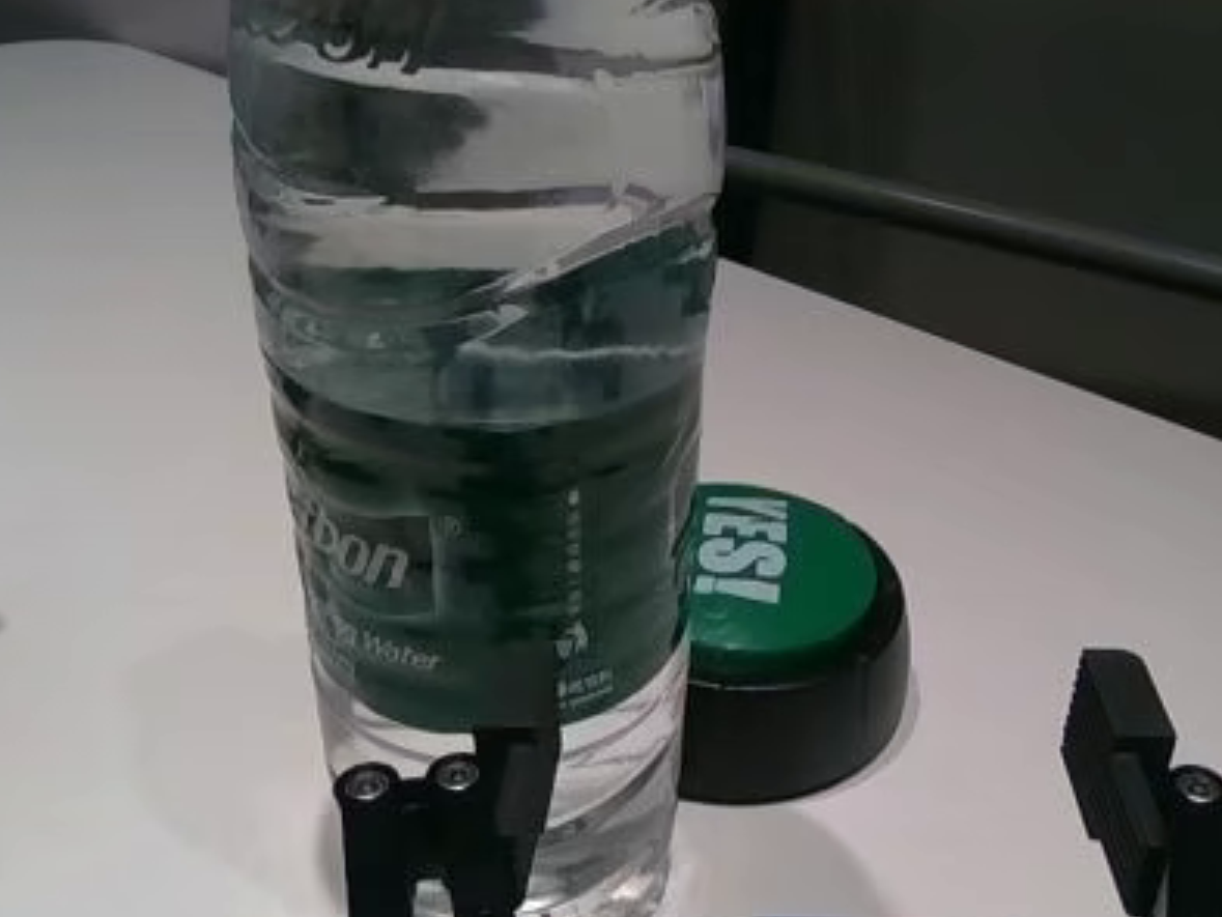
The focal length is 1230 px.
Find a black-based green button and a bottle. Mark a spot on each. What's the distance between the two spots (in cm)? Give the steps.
Black-based green button: pixel (785, 632), depth ≈ 27.2 cm
Bottle: pixel (480, 327), depth ≈ 15.2 cm
Gap across the image ≈ 6.4 cm
Depth gap = 27.2 - 15.2 = 12.0 cm
Total distance = √(gap across the image² + depth gap²) = √(6.4² + 12.0²) = 13.6 cm
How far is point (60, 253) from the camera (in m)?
0.486
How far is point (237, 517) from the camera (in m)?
0.349
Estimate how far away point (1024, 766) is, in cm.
29.4
